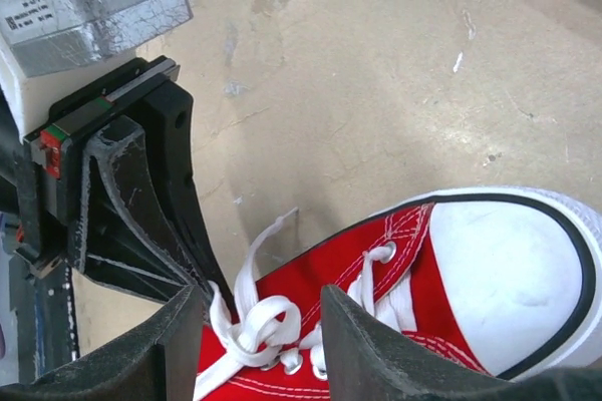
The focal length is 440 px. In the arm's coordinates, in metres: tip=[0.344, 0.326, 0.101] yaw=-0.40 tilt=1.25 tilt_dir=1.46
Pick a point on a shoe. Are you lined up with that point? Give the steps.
Shoe: pixel (492, 270)
Going straight down, the gripper lands at: (377, 312)
Error right in the picture ≈ 0.064 m
Error up in the picture ≈ 0.006 m
Picture right, in the arm's axes = (cos(yaw), sin(yaw)) = (cos(-0.40), sin(-0.40)) = (0.921, -0.389)
Picture up, in the arm's axes = (-sin(yaw), cos(yaw)) = (0.389, 0.921)
Move = error right × picture right + error up × picture up = 0.064 × (0.921, -0.389) + 0.006 × (0.389, 0.921) = (0.061, -0.019) m
Goal = tip + move = (0.344, 0.326) + (0.061, -0.019) = (0.405, 0.307) m
Distance to move = √(0.061² + (-0.019)²) = 0.064 m
Lined up (within 0.02 m)? 0.064 ≥ 0.02, so no
